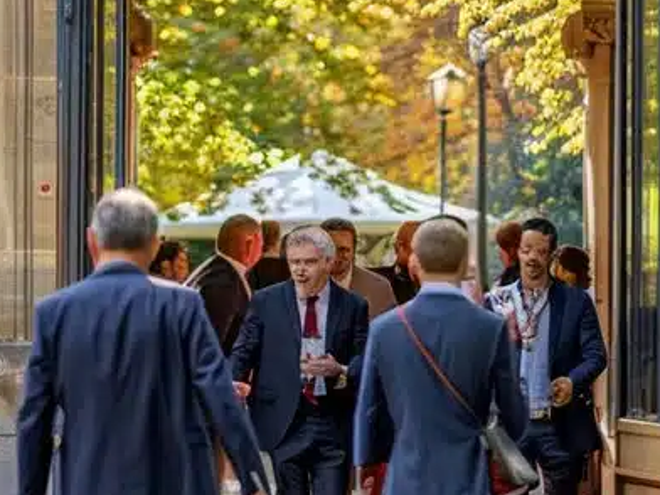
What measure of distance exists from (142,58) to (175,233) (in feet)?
38.1

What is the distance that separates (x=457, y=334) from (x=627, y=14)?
13.6ft

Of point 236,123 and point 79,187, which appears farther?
point 236,123

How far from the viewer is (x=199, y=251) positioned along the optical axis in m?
42.4

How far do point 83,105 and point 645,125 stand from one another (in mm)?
2664

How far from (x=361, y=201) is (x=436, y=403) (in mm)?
22663

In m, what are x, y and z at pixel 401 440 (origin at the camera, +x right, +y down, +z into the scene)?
(0.25, 0.67, 9.75)

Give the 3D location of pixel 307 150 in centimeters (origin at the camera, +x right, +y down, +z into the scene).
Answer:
(-38, -160, 4658)

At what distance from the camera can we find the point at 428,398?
32.0 ft

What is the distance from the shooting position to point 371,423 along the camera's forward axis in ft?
33.0

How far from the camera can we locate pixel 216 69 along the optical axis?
4078cm

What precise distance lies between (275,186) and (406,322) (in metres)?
22.5

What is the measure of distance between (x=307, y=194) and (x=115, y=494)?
918 inches

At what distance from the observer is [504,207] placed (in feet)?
200

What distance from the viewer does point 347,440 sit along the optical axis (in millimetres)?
14064

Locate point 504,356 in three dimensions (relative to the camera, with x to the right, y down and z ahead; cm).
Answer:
(61, 38, 986)

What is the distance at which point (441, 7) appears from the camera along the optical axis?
3885cm

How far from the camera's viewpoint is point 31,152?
44.6 feet

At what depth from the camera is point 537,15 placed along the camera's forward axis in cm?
3278
